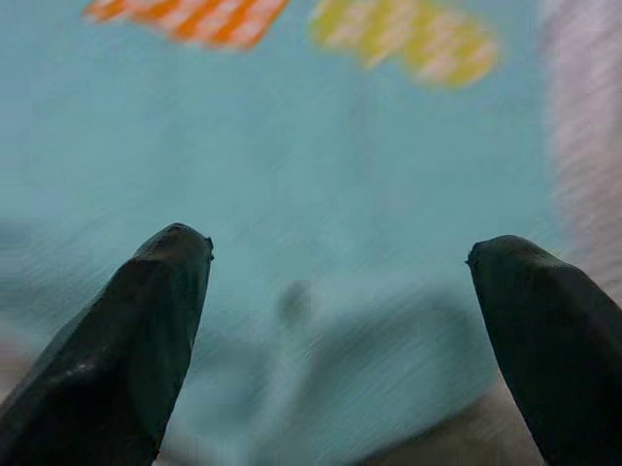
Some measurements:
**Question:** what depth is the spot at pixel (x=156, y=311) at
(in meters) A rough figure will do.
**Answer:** It's 0.07 m away.

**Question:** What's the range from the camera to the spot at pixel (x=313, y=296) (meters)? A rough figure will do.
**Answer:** Close to 0.13 m.

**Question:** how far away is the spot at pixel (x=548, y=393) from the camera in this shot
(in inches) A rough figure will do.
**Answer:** Looks like 3 in.

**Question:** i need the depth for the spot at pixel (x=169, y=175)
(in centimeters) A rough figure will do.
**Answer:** Its depth is about 17 cm.

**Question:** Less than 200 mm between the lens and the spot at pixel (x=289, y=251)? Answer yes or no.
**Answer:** yes

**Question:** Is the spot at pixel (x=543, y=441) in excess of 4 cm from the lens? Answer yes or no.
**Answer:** yes

